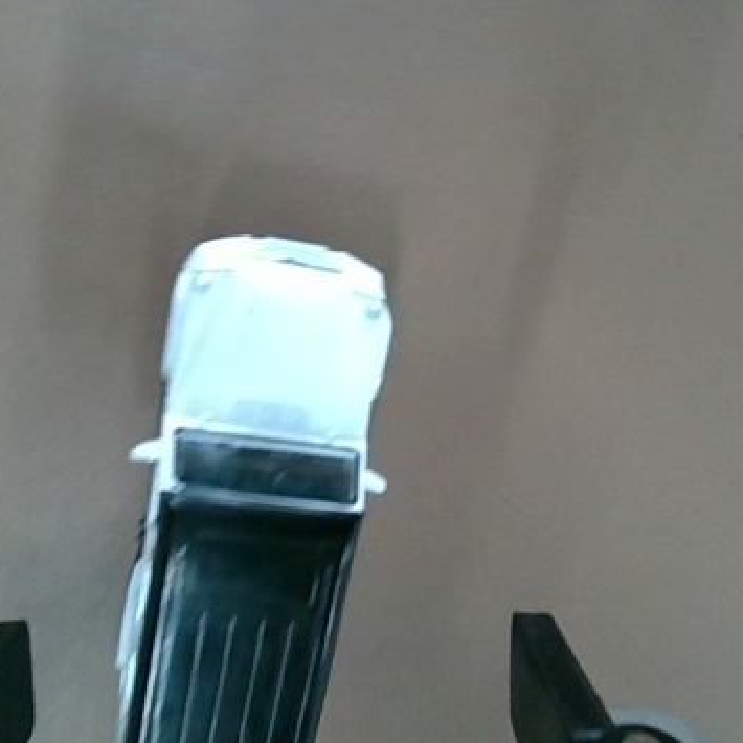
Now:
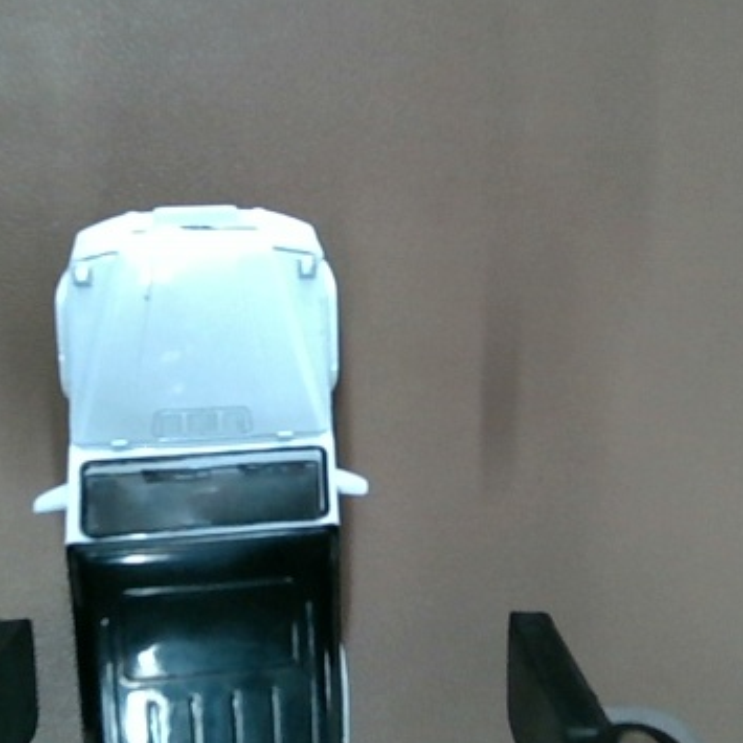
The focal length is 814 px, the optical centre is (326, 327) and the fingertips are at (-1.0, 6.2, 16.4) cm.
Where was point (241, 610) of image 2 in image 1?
[278, 562]
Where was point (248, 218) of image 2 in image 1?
[334, 260]
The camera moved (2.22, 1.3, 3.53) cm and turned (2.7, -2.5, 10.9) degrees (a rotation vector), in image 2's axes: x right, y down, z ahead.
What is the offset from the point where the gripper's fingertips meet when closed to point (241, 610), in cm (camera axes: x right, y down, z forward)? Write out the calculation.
Same point in image 1: (278, 562)
Lens distortion: small
Without the rotation = (278, 562) rotated by (-2.7, 2.5, -10.9) degrees = (363, 605)
Disparity in x = 363 − 241 = 122 px
Pixels from centre = 363 − 326 = 37 px
Depth = (focal length × move right − pixels from centre × move ahead) / disparity = (814 × 2.22 − 37 × 3.53) / 122 = (1807.08 − 130.61) / 122 = 1676.47 / 122 = 13.7 cm
Right of the camera = (x − centre x) × depth / focal length = (241 − 326) × 13.7 / 814 = -1.4 cm
Down from the camera = (y − centre y) × depth / focal length = (610 − 327) × 13.7 / 814 = 4.8 cm
From the fingertips = (right, down, depth) − fingertips = (-1.4, 4.8, 13.7) − (-1.0, 6.2, 16.4) = (-0.4, -1.4, -2.7) cm
Between the fingers? maybe
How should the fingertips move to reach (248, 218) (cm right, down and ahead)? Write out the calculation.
Same point in image 1: (334, 260)
Lens distortion: small
Without the rotation = (334, 260) rotated by (-2.7, 2.5, -10.9) degrees = (360, 295)
Disparity in x = 360 − 248 = 112 px
Pixels from centre = 360 − 326 = 34 px
Depth = (focal length × move right − pixels from centre × move ahead) / disparity = (814 × 2.22 − 34 × 3.53) / 112 = (1807.08 − 120.02) / 112 = 1687.06 / 112 = 15.1 cm
Right of the camera = (x − centre x) × depth / focal length = (248 − 326) × 15.1 / 814 = -1.4 cm
Down from the camera = (y − centre y) × depth / focal length = (218 − 327) × 15.1 / 814 = -2.0 cm
From the fingertips = (right, down, depth) − fingertips = (-1.4, -2.0, 15.1) − (-1.0, 6.2, 16.4) = (-0.4, -8.2, -1.3) cm
Between the fingers? no
